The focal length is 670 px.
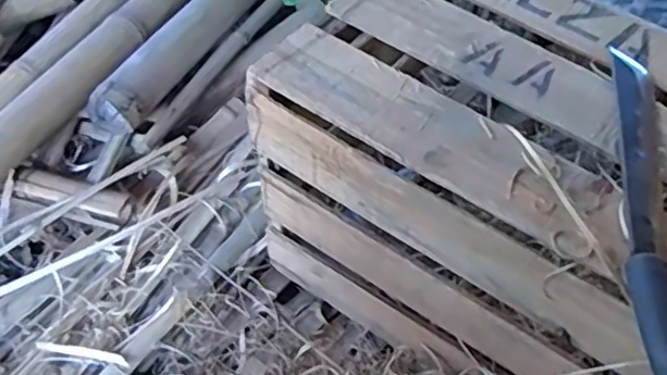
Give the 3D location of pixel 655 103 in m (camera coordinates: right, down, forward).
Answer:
(0.318, -0.083, 0.639)

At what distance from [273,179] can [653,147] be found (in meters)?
0.408

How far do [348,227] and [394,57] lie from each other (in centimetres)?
27.3

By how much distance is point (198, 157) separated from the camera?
105.2 cm

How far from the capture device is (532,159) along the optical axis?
591 mm

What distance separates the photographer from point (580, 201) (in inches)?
22.55

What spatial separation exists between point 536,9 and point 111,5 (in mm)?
727

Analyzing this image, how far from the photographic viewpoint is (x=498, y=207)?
22.36 inches

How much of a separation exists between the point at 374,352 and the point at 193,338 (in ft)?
0.790

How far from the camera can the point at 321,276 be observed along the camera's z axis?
0.863m

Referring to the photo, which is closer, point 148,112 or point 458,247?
point 458,247

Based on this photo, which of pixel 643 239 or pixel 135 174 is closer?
pixel 643 239

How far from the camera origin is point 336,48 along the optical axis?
0.692m

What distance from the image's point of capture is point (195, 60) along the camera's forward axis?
3.637ft

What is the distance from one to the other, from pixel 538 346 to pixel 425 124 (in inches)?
9.61

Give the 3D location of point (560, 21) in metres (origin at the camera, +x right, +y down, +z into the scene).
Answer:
(0.251, -0.183, 0.721)

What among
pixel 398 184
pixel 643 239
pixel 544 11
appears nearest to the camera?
pixel 643 239

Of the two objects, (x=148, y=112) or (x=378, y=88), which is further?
(x=148, y=112)

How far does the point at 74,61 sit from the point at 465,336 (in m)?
0.720

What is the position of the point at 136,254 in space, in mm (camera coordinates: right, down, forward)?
(-272, 94, 945)

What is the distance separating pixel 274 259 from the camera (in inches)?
35.29

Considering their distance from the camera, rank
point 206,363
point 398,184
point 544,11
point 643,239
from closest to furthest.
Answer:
point 643,239
point 398,184
point 544,11
point 206,363

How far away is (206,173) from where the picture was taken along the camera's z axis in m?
1.043
